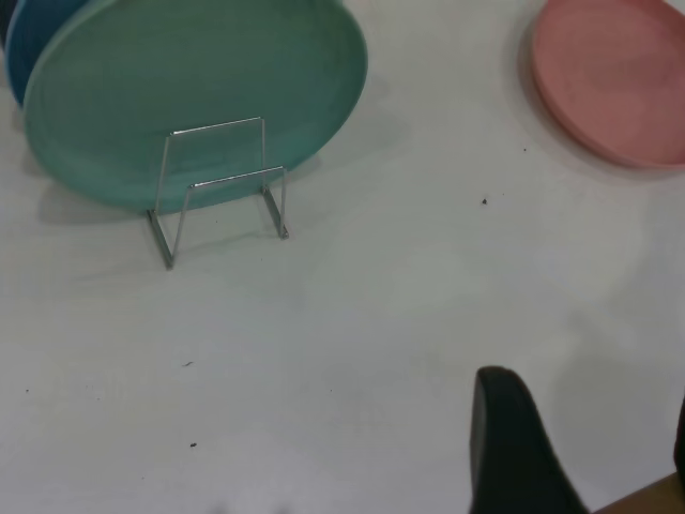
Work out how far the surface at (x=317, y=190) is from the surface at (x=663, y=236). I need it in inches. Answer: approximately 9.9 inches
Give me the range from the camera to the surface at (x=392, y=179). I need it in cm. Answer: approximately 43.6 centimeters
